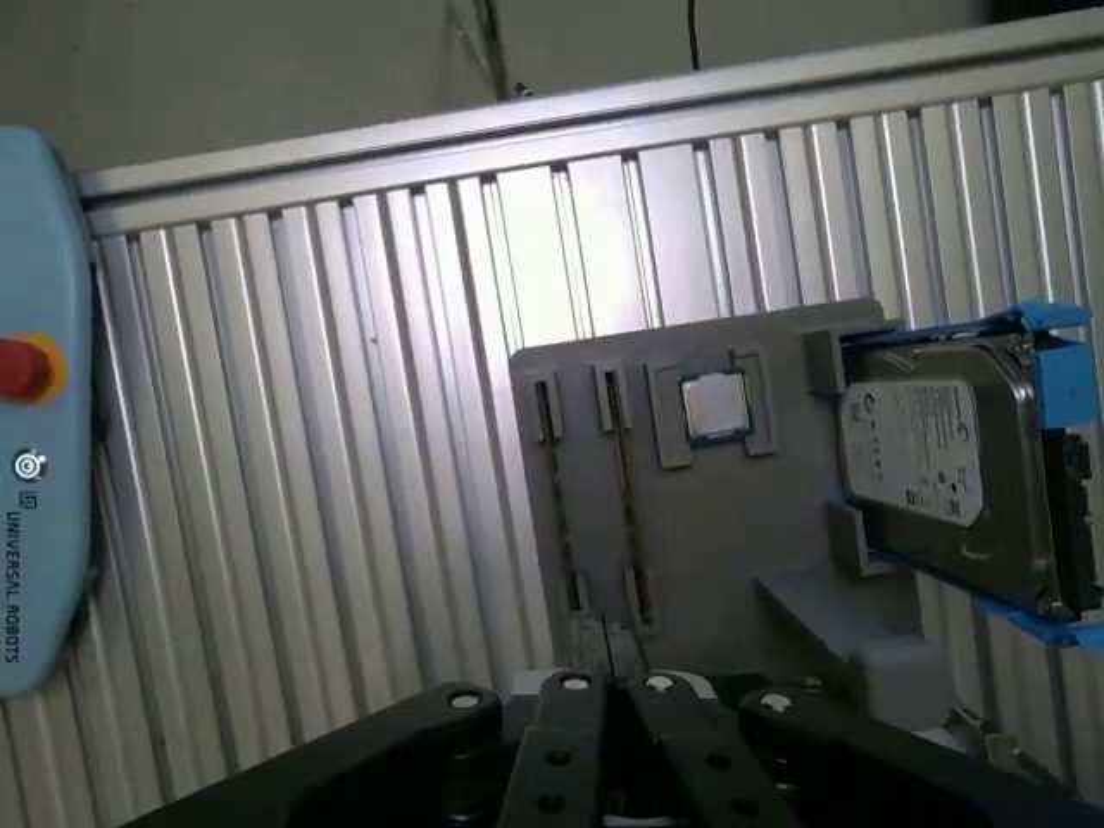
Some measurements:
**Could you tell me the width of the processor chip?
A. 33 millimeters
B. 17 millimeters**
A. 33 millimeters

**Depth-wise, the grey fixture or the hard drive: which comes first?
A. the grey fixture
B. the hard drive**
B. the hard drive

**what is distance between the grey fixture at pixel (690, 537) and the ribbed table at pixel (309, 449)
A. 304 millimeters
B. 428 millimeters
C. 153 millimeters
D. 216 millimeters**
D. 216 millimeters

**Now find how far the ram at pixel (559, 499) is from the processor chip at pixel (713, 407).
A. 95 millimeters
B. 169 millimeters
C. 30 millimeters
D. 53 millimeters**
A. 95 millimeters

